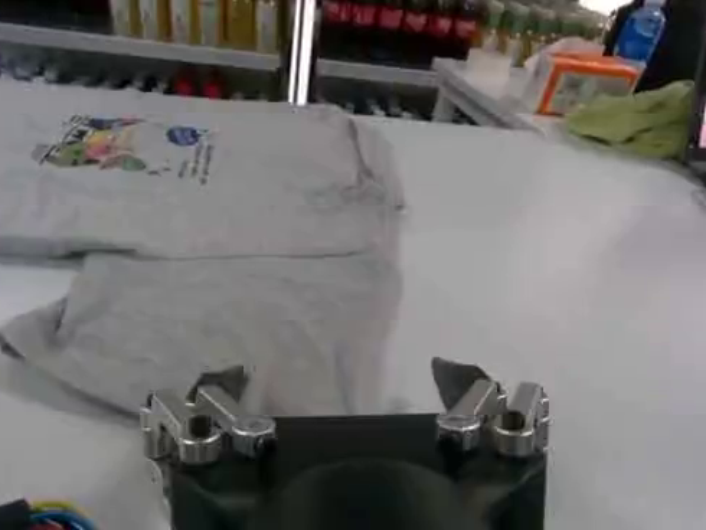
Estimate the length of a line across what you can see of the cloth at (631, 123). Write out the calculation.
Actual size ≈ 8.4 cm
Endpoints: (627, 96), (637, 153)
Apparent size = sqrt((637 - 627)^2 + (153 - 96)^2) = 58 px
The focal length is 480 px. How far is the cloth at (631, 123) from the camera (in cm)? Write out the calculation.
Depth = focal length * actual size / apparent size = 480 * 8.4 / 58 = 69.5 cm
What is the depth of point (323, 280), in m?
0.311
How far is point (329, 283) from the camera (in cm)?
30.9
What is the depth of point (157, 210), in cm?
35.5
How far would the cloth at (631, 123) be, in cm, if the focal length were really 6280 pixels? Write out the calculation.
Depth = focal length * actual size / apparent size = 6280 * 8.4 / 58 = 909.5 cm
